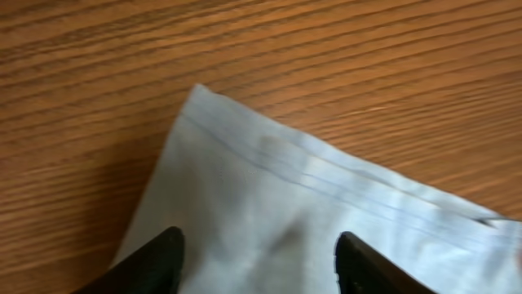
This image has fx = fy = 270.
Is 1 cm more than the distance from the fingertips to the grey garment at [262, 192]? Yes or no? No
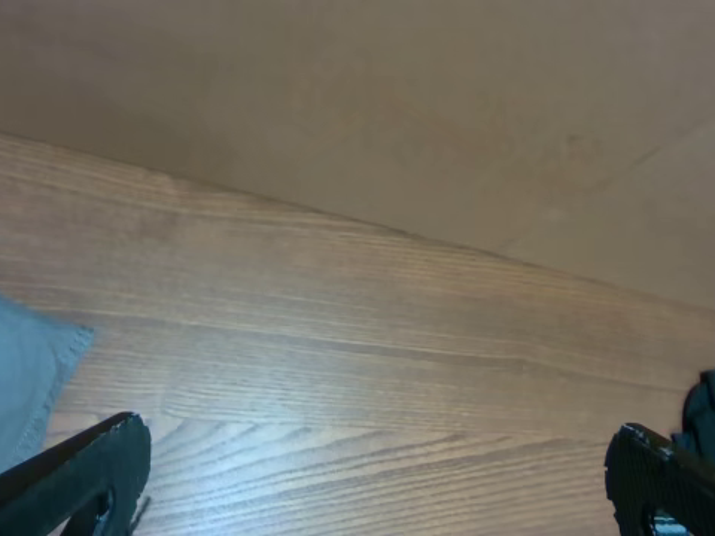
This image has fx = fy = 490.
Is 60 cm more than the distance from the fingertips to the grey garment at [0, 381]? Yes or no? Yes
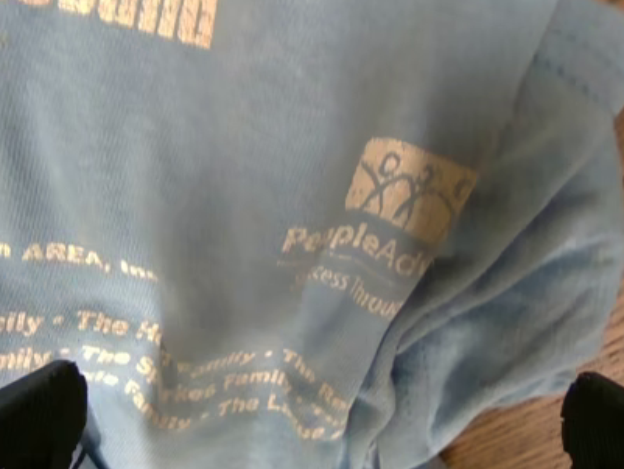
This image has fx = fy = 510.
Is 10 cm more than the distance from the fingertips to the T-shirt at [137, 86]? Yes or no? Yes
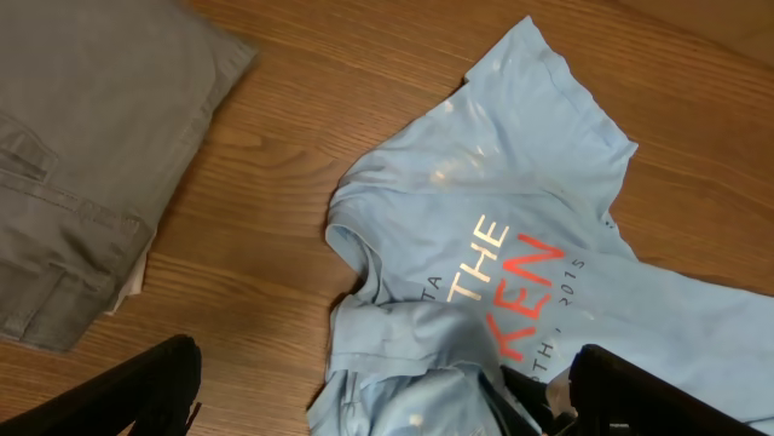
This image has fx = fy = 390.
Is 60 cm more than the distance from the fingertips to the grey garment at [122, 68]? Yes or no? Yes
